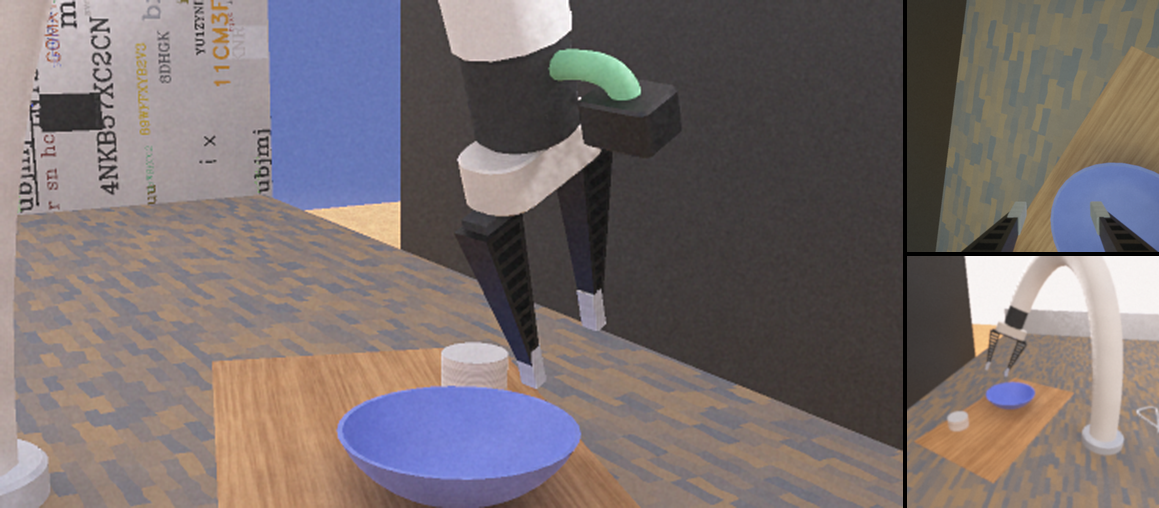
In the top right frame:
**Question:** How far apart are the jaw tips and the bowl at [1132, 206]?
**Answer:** 9.6cm

